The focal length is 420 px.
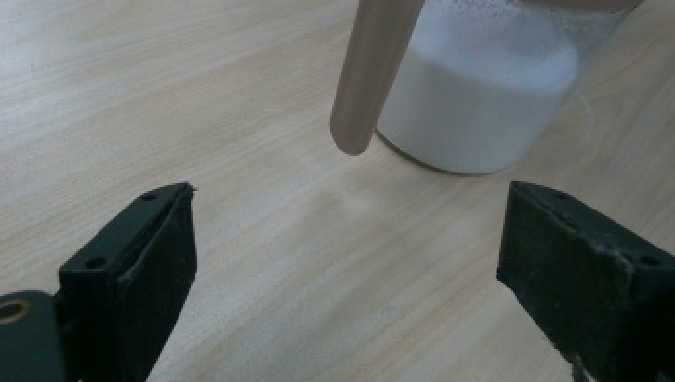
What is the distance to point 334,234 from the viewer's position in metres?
0.153

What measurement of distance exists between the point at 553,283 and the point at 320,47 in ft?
0.567

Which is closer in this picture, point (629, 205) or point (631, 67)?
point (629, 205)

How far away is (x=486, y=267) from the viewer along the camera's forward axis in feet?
0.510

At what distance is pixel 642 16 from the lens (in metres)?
0.297

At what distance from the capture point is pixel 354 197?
165mm

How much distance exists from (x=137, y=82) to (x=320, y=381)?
0.478 ft

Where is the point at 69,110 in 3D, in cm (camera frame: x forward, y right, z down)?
(16.7, -11.1, -3.3)

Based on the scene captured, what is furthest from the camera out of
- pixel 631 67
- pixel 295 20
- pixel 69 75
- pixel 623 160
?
pixel 631 67

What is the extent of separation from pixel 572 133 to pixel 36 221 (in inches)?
9.03

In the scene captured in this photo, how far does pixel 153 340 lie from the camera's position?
0.075 m

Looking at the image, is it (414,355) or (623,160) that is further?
(623,160)

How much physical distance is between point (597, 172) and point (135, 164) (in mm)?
197

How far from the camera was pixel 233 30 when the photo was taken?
0.710 ft

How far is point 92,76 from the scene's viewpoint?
7.11 inches

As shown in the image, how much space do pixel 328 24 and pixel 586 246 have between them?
0.197 metres

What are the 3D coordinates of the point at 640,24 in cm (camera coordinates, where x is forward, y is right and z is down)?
(29.0, 20.4, -11.3)

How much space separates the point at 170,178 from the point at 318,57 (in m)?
0.101

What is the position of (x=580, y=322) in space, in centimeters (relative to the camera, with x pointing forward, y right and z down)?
(7.5, 4.1, 2.2)

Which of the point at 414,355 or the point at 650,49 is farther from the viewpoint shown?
the point at 650,49

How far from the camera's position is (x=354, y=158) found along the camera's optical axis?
0.579 feet

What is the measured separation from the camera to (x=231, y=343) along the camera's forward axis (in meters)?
0.125

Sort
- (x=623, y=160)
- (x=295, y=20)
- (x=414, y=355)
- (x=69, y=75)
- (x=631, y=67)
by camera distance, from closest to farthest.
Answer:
(x=414, y=355) → (x=69, y=75) → (x=623, y=160) → (x=295, y=20) → (x=631, y=67)
